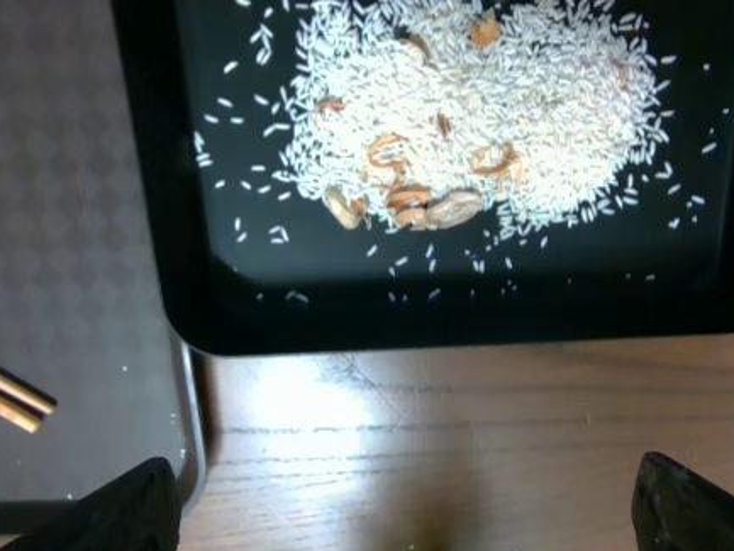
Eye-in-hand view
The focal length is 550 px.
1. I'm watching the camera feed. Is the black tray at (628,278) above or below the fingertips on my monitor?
above
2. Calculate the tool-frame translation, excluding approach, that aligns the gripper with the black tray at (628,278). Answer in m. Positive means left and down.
-0.114, 0.031
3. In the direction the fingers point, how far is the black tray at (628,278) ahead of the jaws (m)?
0.182
